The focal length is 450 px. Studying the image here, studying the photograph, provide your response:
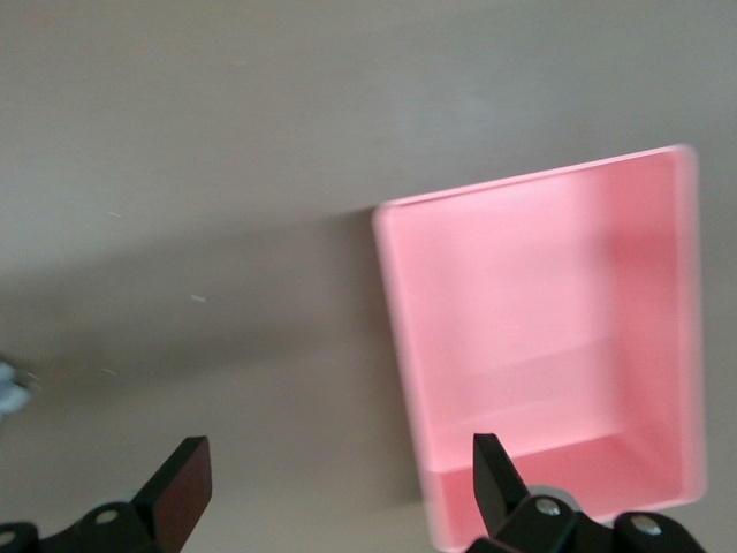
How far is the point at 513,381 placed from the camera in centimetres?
47.3

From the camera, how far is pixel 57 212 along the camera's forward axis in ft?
1.334

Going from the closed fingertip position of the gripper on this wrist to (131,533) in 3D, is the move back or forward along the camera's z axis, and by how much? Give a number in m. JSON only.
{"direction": "back", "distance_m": 0.068}

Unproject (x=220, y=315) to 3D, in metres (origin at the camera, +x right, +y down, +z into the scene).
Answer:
(-0.148, 0.036, 0.437)

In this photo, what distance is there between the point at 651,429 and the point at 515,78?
0.372m

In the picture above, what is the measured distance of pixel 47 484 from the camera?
0.463m

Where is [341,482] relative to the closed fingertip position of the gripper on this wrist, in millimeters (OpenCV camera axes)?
(-22, 163, 321)

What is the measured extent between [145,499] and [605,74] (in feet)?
1.563

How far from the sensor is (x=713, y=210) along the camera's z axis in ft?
1.469

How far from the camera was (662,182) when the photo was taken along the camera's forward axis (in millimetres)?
364

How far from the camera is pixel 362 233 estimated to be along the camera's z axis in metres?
0.429

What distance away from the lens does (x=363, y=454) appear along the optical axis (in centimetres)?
47.9

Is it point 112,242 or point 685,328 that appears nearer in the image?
point 685,328

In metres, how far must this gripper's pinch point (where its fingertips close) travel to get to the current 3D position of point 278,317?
0.290

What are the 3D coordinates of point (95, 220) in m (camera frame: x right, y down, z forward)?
(-0.256, -0.054, 0.410)

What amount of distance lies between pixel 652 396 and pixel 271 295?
0.389 m

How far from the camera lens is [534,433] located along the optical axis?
48.9cm

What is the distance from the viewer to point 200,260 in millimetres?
425

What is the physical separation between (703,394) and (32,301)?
2.319 feet

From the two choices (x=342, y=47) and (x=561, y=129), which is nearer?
(x=342, y=47)

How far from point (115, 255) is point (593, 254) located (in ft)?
1.533

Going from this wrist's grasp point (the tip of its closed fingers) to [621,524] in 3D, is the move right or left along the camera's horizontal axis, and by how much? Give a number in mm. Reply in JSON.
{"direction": "right", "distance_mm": 65}

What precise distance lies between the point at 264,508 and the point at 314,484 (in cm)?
6.3

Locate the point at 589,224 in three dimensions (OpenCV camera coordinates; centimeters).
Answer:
(21.7, -5.4, 44.1)

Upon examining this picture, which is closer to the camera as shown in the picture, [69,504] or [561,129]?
[561,129]
